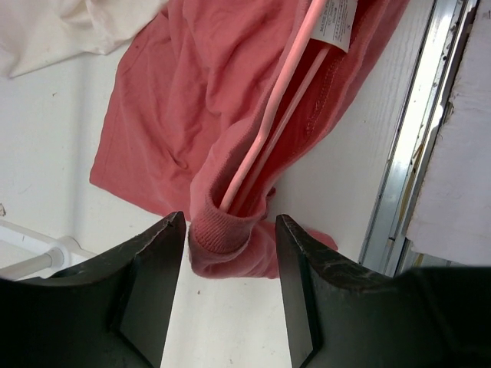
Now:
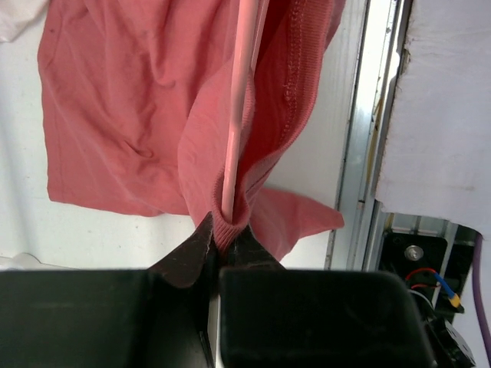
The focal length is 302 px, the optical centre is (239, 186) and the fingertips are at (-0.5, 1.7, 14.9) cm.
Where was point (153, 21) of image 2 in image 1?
[217, 61]
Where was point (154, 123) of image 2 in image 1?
[196, 141]
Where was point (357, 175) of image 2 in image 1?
[391, 212]
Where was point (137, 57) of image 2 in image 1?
[197, 85]
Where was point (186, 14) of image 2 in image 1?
[245, 62]
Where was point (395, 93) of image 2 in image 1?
[436, 140]
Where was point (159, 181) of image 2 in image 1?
[186, 190]
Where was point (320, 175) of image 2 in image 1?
[354, 207]
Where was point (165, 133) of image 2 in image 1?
[202, 152]
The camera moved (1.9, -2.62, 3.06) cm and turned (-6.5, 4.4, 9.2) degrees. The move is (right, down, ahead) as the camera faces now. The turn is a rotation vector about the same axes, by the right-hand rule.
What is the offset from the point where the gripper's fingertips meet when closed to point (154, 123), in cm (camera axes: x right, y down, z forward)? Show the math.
Match in image 1: (196, 141)
Lens distortion: small
Without the rotation = (196, 141) rotated by (6.5, -4.4, -9.2) degrees = (161, 114)
Disparity in y = 114 - 123 = -9 px, too small to triangulate
Estimated depth: about 37.1 cm
Right of the camera = (x - centre x) * depth / focal length = (154 - 239) * 37.1 / 302 = -10.4 cm
Down from the camera = (y - centre y) * depth / focal length = (123 - 186) * 37.1 / 302 = -7.7 cm
From the fingertips = (right, down, depth) - fingertips = (-10.4, -7.7, 37.1) - (-0.5, 1.7, 14.9) = (-9.9, -9.4, 22.2) cm
Would the fingertips close on that exact spot? no
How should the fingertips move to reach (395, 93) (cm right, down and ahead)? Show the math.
Match in image 1: (436, 140)
Lens distortion: small
Without the rotation = (436, 140) rotated by (6.5, -4.4, -9.2) degrees = (397, 78)
Disparity in y = 78 - 93 = -15 px
Pixels from centre = 78 - 186 = -108 px
Depth = (focal length * move down - pixels from centre * move ahead) / disparity = (302 * (-2.62) - (-108) * 3.06) / (-15) = (-791.24 - (-330.48)) / (-15) = -460.76 / (-15) = 30.7 cm
Right of the camera: about 16.0 cm
Down from the camera: about -9.6 cm
From the fingertips = (right, down, depth) - fingertips = (16.0, -9.6, 30.7) - (-0.5, 1.7, 14.9) = (16.5, -11.3, 15.8) cm
Would the fingertips close on that exact spot? no
